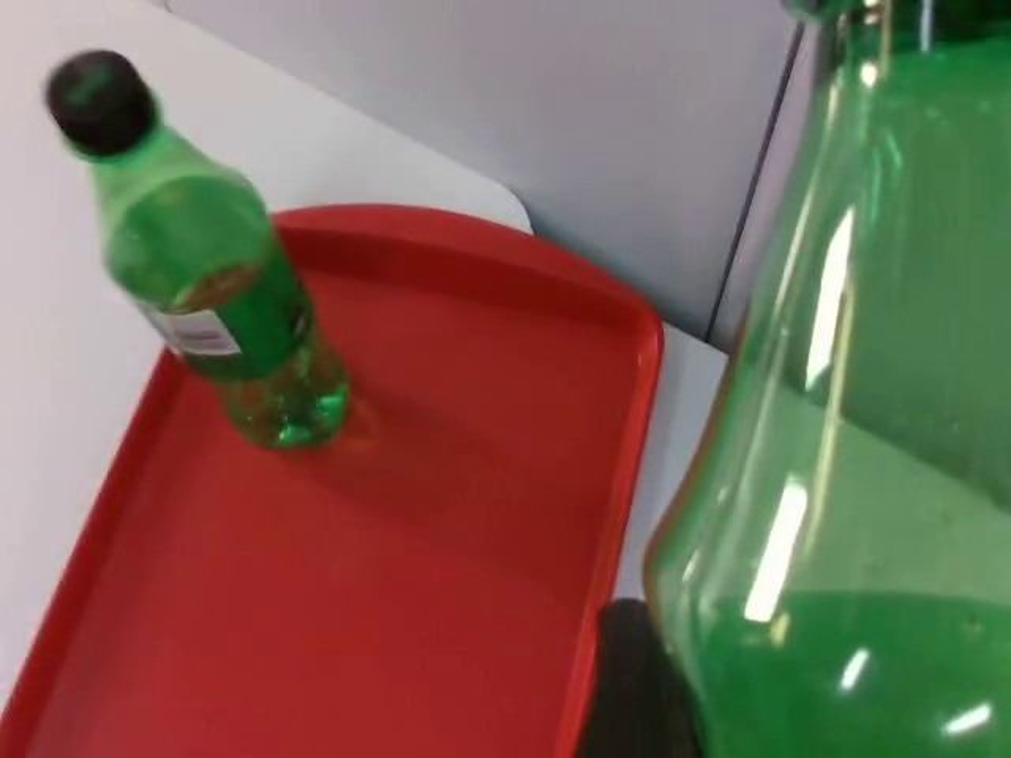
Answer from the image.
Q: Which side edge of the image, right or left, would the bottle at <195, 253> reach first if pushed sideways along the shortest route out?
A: left
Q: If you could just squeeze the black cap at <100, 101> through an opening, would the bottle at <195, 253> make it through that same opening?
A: no
